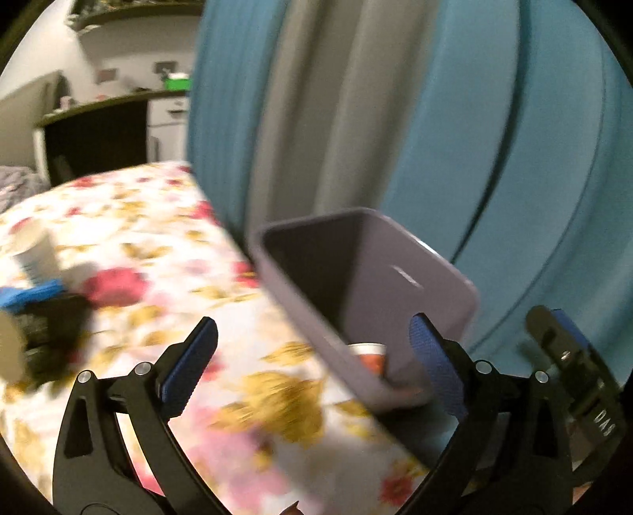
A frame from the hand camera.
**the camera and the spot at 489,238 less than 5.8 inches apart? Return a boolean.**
False

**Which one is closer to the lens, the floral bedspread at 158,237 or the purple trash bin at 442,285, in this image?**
The floral bedspread

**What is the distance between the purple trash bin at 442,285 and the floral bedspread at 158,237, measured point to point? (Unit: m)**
0.406 metres

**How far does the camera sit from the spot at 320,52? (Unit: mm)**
302 millimetres

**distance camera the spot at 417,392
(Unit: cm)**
14.7 centimetres

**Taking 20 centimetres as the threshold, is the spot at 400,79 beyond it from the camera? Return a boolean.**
True

